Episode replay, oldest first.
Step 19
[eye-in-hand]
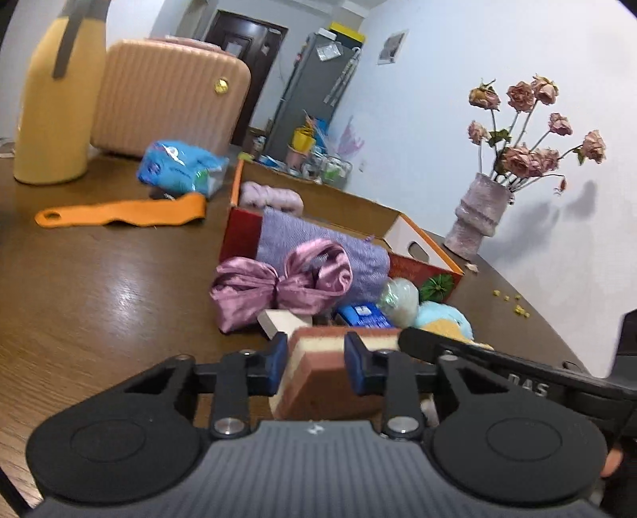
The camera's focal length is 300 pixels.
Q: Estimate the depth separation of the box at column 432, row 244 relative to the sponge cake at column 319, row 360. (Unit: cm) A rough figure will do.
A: 31
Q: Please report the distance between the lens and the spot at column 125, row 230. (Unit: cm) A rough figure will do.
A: 28
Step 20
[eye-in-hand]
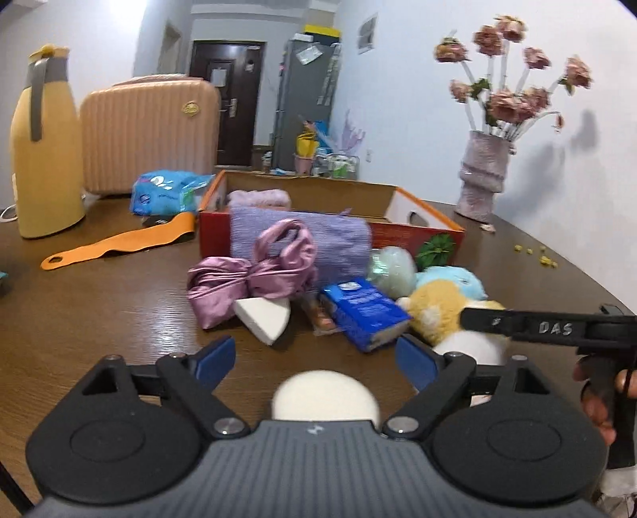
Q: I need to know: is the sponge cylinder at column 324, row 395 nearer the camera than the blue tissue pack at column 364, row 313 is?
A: Yep.
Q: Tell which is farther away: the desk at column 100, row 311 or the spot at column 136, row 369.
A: desk at column 100, row 311
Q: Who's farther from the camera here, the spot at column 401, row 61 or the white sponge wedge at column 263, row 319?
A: spot at column 401, row 61
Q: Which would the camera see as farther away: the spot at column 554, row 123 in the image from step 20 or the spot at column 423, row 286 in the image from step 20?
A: spot at column 554, row 123 in the image from step 20
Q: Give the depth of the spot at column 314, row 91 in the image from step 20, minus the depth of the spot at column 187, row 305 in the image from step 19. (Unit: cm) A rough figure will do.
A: 243
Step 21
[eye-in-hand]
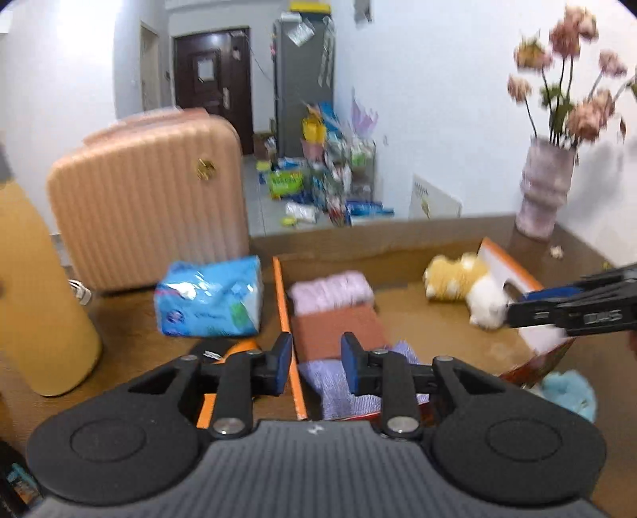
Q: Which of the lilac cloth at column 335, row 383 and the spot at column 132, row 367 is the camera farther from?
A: spot at column 132, row 367
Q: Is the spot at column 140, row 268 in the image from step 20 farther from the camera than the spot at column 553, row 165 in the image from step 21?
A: Nope.
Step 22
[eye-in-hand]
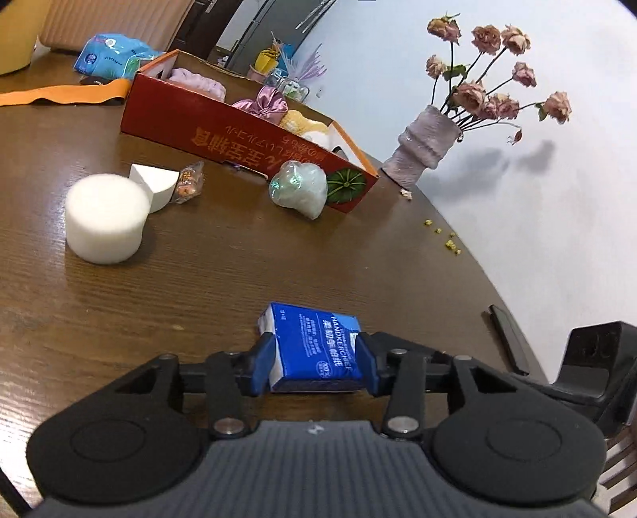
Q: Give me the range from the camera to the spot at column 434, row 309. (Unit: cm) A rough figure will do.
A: 37
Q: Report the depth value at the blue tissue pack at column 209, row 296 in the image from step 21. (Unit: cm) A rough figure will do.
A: 33
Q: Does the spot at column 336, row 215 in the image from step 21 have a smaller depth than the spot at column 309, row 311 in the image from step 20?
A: Nope.
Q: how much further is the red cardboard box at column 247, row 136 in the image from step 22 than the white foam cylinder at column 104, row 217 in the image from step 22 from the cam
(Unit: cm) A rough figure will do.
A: 16
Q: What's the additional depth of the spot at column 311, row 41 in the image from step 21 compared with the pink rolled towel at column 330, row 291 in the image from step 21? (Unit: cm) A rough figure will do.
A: 185
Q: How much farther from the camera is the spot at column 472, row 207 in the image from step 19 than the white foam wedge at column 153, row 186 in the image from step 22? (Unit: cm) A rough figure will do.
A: 52
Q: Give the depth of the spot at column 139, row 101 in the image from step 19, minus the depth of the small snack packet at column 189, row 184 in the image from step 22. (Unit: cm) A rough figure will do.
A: 17
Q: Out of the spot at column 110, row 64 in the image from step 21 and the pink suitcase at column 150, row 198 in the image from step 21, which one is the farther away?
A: spot at column 110, row 64 in the image from step 21
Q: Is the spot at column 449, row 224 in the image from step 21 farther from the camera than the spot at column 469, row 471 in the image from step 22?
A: Yep.
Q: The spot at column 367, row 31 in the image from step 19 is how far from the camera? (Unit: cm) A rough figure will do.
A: 247
